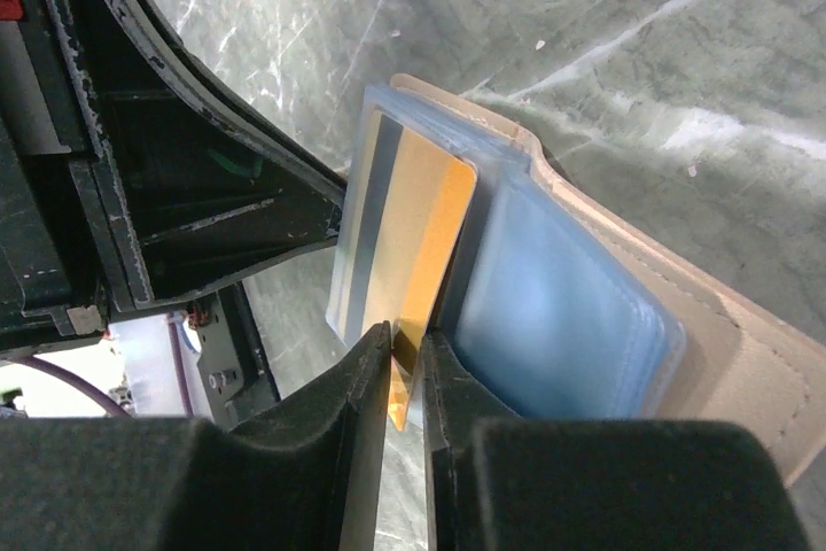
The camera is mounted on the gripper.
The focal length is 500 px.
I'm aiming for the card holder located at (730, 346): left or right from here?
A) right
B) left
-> A
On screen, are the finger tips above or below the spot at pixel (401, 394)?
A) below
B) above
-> B
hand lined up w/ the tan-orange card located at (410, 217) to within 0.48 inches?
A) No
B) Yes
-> A
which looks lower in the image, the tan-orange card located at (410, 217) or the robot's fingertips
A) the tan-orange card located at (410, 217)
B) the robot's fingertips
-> B
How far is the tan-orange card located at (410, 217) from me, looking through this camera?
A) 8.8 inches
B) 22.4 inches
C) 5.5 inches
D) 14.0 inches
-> C
